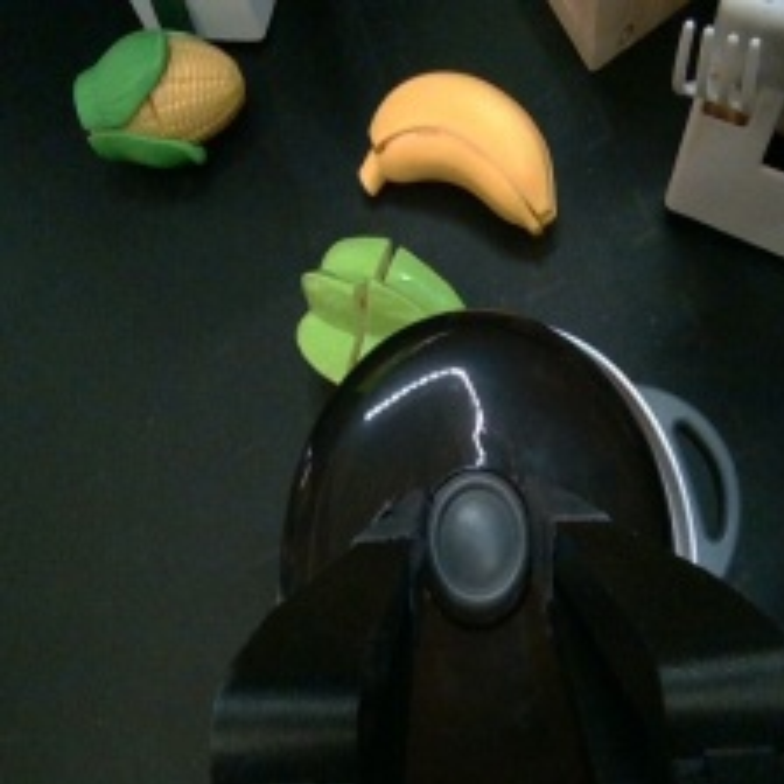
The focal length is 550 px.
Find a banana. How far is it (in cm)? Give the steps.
Pixel: (467, 148)
Edges: (373, 123), (550, 165)
Size in pixels = sqrt((550 - 373)^2 + (165 - 123)^2) = 182 px
True size ≈ 7.8 cm
Distance = focal length * true size / size in pixels = 550 * 7.8 / 182 = 23.6 cm
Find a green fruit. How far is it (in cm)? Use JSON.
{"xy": [365, 295], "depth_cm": 20.2}
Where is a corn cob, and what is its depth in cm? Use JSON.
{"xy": [162, 92], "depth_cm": 24.6}
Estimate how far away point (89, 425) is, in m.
0.248
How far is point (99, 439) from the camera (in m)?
0.245
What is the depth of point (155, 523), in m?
0.231
